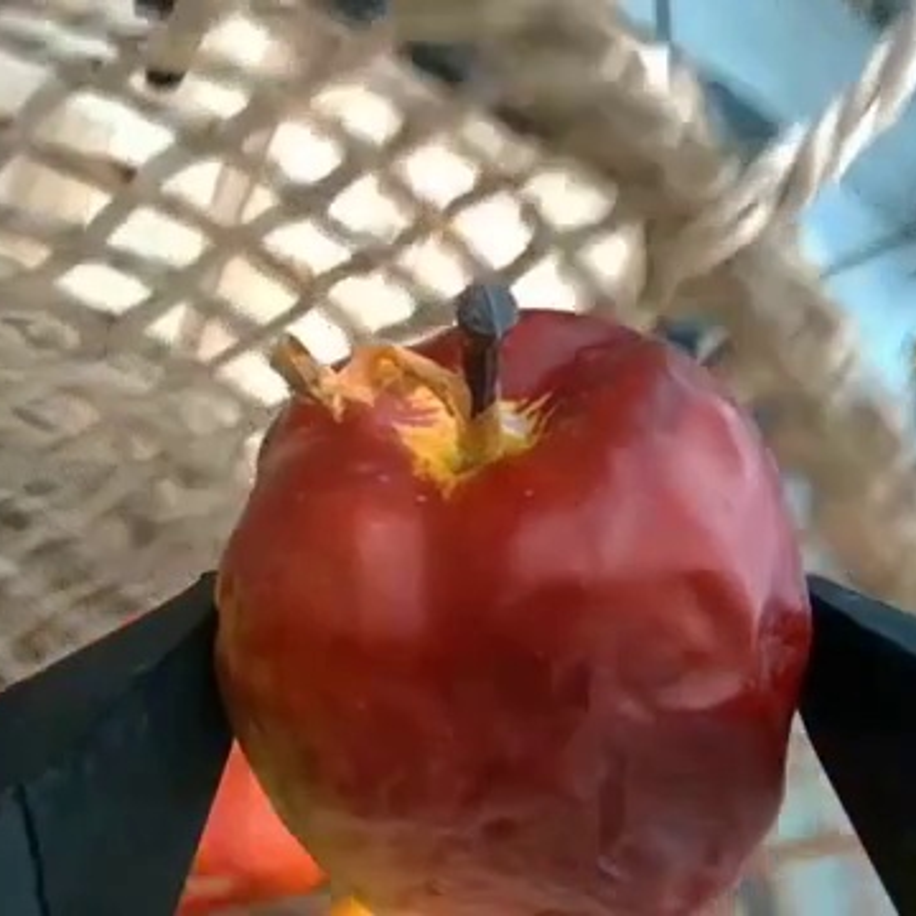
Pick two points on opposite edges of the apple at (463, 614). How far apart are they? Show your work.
Physical size ≈ 6.3 cm
Edge pixels: (216, 587), (808, 652)
Size in pixels = √((808 − 216)² + (652 − 587)²) = 596 px
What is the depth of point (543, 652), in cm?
7.6
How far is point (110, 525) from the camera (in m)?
0.25
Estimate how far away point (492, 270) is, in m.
0.21
